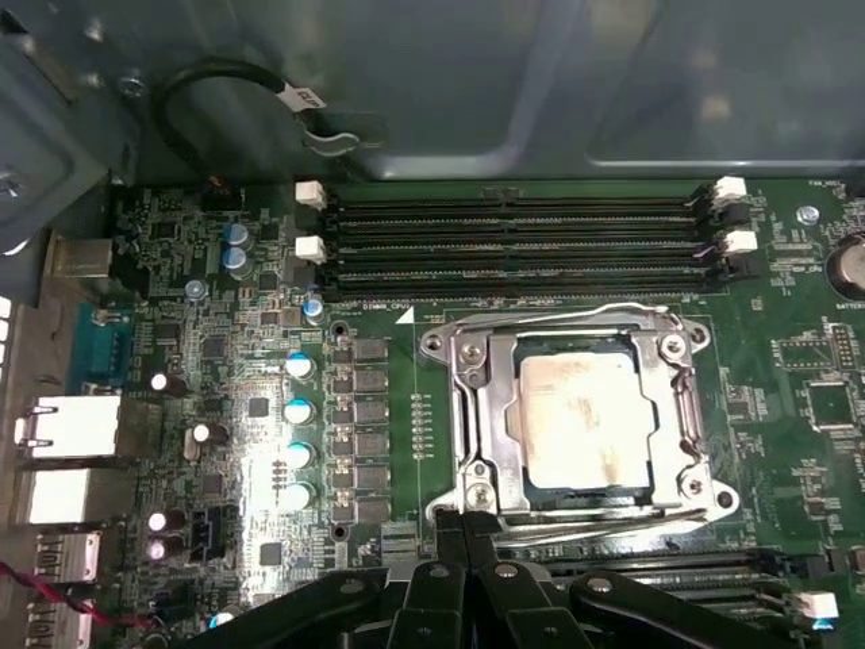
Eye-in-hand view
how far apart the thin grey metal cpu cover @ (503, 407) and the small square silvery-beige cpu @ (584, 421)
Use centimeters. Just the number.
2.6

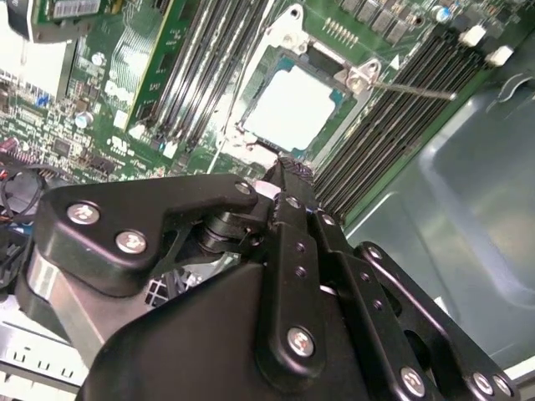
how far apart the thin metal locking lever @ (414, 89) and the cpu @ (292, 108)
Use centimeters. Just the number.
7.6

